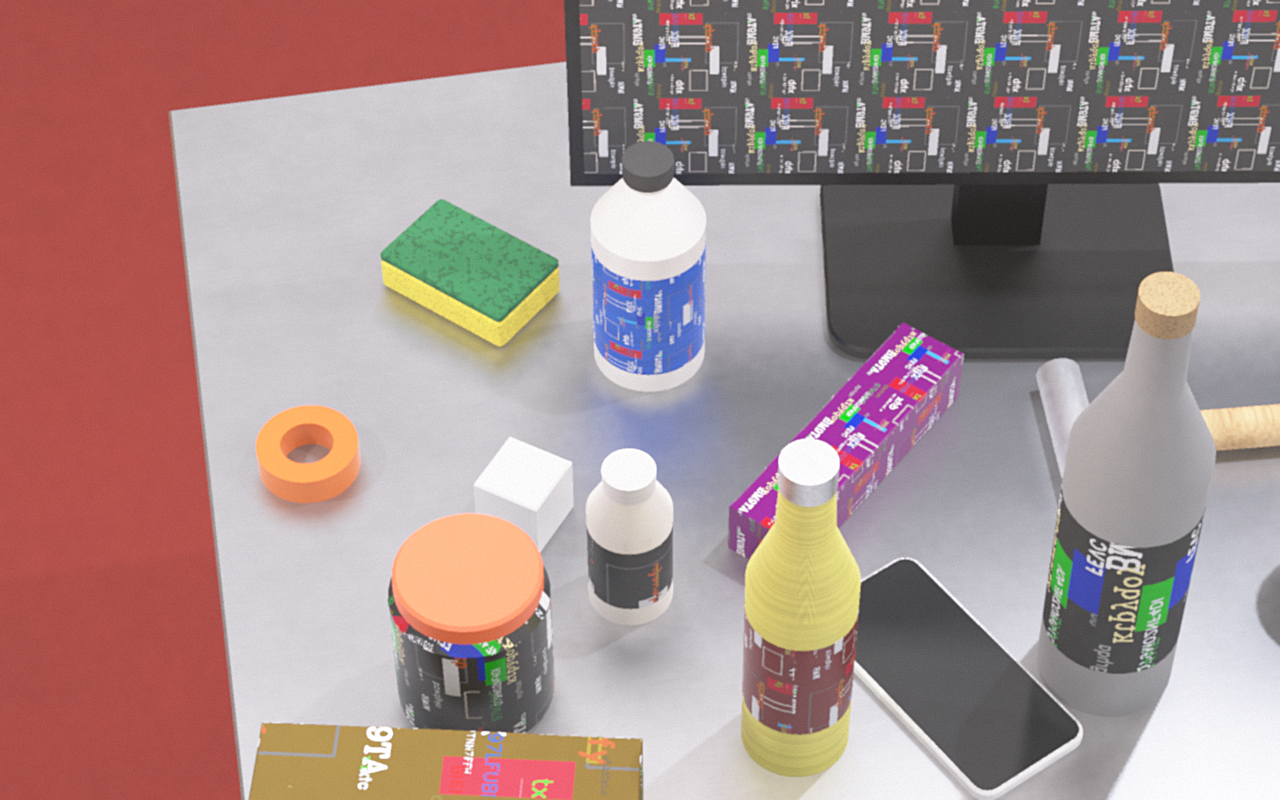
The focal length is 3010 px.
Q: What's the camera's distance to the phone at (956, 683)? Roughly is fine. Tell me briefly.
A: 1.7 m from the camera.
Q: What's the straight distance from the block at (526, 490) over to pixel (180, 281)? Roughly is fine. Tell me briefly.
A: About 1.1 m, straight-line.
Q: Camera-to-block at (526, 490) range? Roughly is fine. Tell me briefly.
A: Around 1.7 m.
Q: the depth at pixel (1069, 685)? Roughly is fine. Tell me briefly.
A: 1.7 m or so.
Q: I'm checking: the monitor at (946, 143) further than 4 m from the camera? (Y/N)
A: N
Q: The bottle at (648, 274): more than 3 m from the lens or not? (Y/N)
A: N
